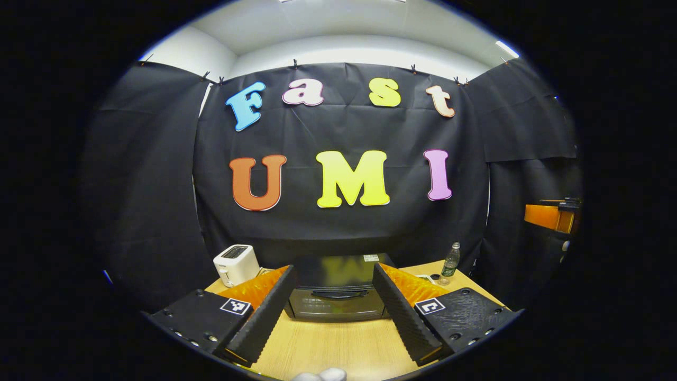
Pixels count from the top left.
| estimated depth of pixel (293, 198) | 722 millimeters |
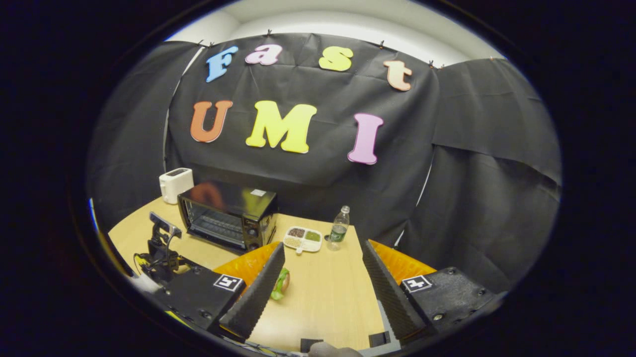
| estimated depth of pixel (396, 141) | 749 millimeters |
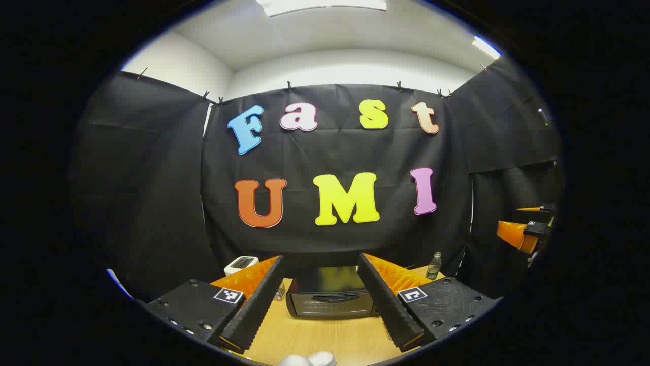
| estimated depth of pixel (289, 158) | 813 millimeters |
